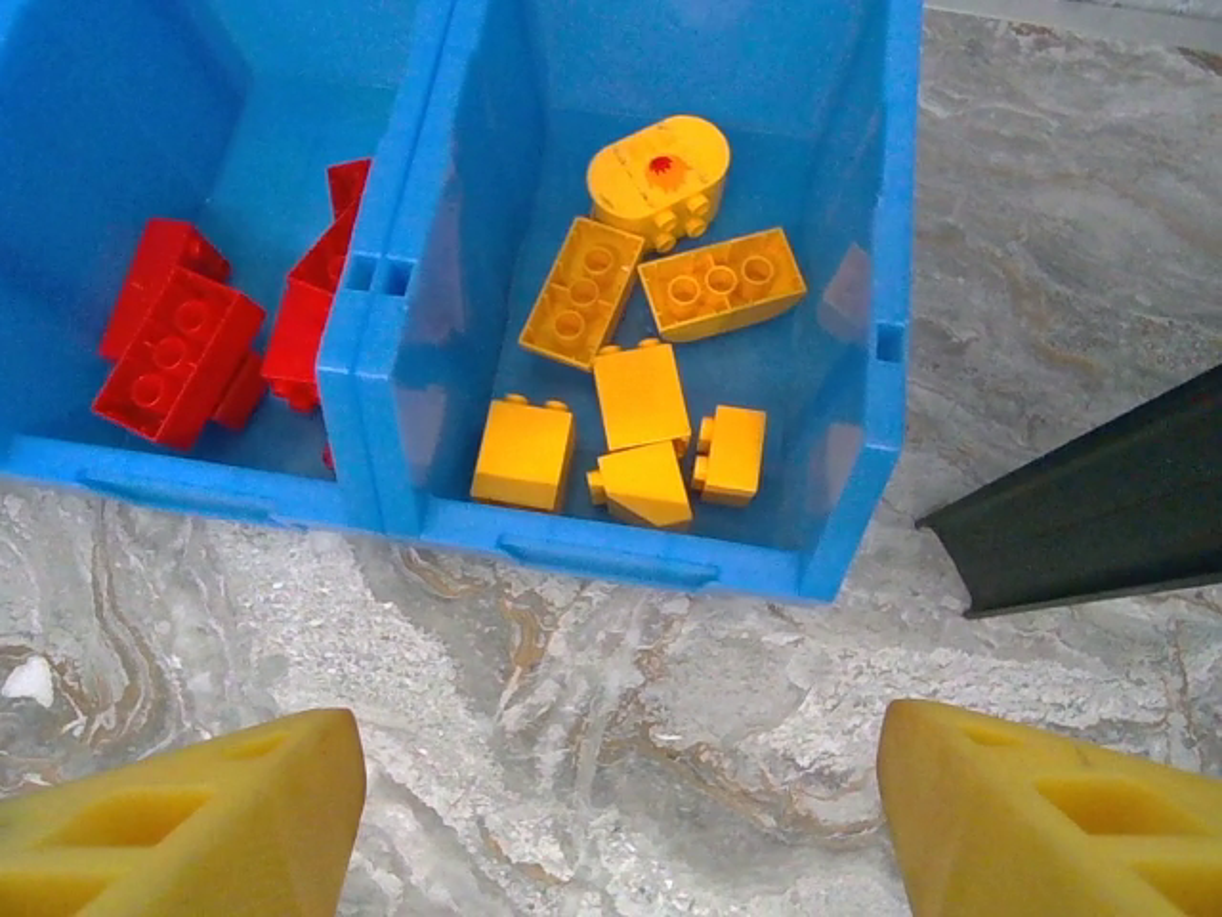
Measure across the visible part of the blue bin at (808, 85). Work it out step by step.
True size: about 16.1 cm
Edges: (346, 279), (907, 302)
Apparent size = sqrt((907 - 346)^2 + (302 - 279)^2) = 561 px
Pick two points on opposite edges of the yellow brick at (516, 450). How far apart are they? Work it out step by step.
True size: about 3.4 cm
Edges: (481, 443), (569, 461)
Apparent size = sqrt((569 - 481)^2 + (461 - 443)^2) = 90 px
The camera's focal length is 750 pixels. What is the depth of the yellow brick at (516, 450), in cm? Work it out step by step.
Depth = focal length * true size / apparent size = 750 * 3.4 / 90 = 28.3 cm
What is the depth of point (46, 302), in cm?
26.9
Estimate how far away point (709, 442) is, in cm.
28.5
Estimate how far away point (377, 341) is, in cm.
20.9
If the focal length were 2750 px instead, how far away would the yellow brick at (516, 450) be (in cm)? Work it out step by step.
Depth = focal length * true size / apparent size = 2750 * 3.4 / 90 = 103.9 cm
